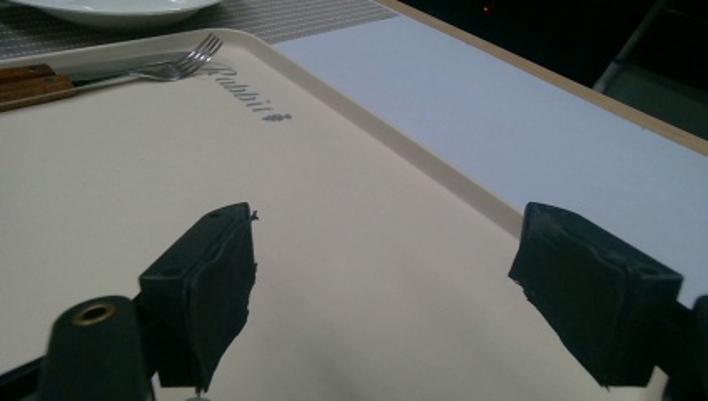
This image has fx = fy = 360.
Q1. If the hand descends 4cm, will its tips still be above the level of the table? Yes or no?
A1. yes

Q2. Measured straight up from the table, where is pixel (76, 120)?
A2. Its height is 0.0cm.

